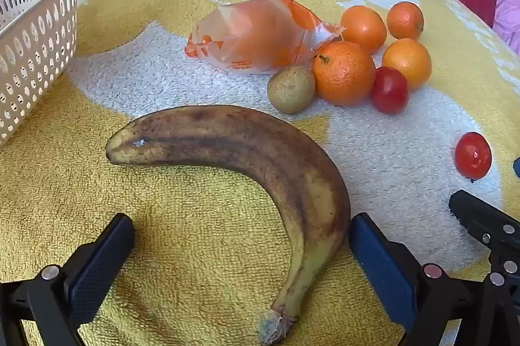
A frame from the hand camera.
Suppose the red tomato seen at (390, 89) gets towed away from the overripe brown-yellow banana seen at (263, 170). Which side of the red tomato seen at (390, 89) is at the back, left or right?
Left.
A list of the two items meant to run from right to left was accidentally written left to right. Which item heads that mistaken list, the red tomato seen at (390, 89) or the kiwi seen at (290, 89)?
The kiwi.
